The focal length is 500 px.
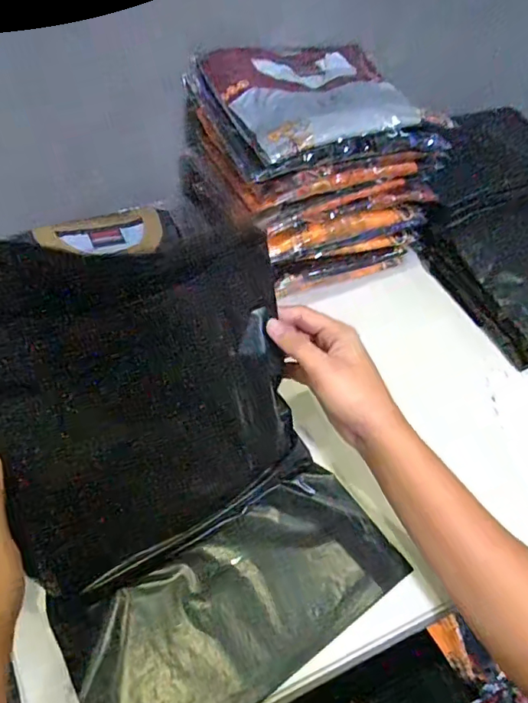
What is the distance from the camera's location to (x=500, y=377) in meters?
0.589

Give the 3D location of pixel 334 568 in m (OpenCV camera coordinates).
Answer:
(0.064, 0.197, 0.453)

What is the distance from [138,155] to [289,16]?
10.80 inches

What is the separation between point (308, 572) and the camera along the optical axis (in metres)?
0.452

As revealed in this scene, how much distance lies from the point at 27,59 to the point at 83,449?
475 mm

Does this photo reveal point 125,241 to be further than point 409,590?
Yes

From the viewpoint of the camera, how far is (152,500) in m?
0.459

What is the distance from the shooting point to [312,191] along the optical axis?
55.3 cm

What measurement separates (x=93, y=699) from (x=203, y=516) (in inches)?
6.24

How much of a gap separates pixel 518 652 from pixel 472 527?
8.7 centimetres

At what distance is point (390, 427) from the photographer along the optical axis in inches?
15.67

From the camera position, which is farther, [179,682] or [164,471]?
[164,471]

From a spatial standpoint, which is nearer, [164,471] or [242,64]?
[164,471]

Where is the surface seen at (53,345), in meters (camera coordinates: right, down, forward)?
(-0.189, -0.006, 0.448)

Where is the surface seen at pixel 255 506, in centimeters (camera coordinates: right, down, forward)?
(-0.8, 15.0, 48.4)

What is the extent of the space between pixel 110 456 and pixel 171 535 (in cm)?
9.1

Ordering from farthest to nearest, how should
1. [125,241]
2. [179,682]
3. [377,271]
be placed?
[377,271], [125,241], [179,682]

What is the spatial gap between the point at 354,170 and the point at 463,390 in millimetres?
284

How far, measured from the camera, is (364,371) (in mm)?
417

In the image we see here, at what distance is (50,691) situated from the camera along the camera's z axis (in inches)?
15.28

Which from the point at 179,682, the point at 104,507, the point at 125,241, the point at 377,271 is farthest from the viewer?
the point at 377,271

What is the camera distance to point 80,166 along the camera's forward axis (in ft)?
2.165

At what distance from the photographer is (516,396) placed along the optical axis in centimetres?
56.6
